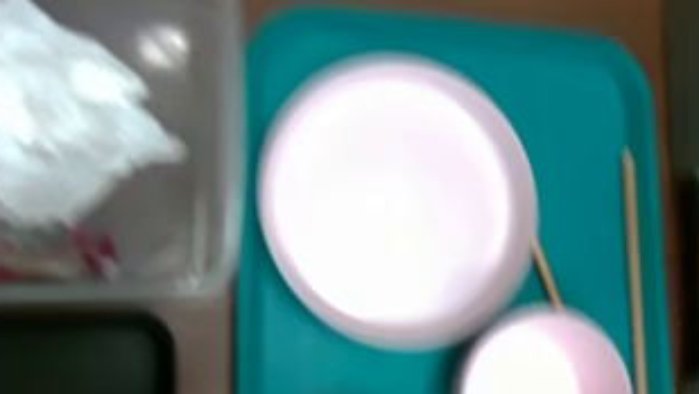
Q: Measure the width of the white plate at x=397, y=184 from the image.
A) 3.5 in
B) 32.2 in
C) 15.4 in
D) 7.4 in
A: D
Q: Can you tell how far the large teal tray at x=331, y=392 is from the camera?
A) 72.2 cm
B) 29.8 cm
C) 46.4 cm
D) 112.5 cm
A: C
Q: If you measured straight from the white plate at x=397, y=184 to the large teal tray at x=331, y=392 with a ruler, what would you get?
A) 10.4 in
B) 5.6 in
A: B
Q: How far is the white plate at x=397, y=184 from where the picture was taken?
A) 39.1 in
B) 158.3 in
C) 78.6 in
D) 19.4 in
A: D
